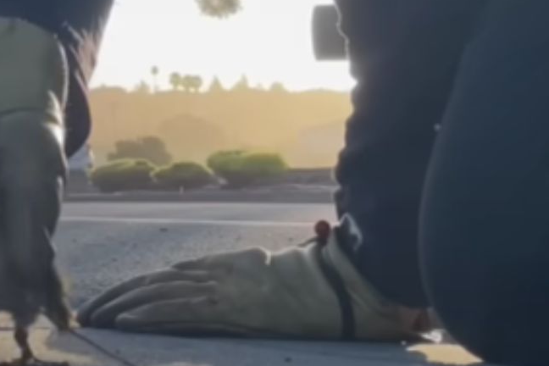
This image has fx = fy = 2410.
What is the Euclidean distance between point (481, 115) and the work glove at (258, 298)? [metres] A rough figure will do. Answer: 0.3
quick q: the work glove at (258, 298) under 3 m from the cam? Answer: yes
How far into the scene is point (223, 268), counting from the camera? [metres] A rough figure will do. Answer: 1.7
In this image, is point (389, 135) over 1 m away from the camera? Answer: yes
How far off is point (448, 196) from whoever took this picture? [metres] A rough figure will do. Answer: 1.5
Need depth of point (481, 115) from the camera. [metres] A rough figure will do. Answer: 1.5
